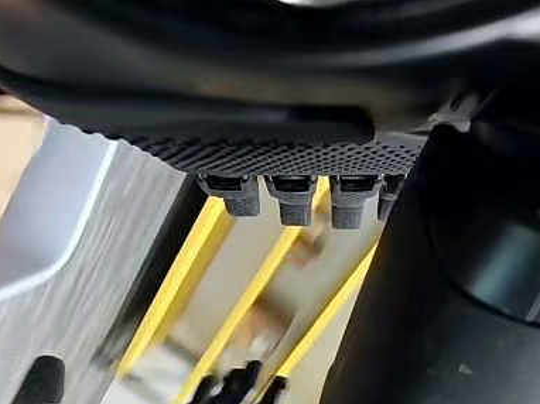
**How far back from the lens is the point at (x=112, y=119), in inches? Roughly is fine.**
The point at (x=112, y=119) sits about 3 in away.

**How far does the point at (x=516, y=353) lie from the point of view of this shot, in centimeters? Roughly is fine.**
Its depth is about 6 cm.

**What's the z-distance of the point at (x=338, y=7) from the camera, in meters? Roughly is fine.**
0.05 m, roughly.

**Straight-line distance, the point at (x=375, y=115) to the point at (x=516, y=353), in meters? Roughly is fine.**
My estimate is 0.04 m.

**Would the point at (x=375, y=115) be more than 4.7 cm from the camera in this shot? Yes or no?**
Yes.

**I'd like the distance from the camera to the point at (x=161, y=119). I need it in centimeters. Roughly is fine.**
7 cm, roughly.

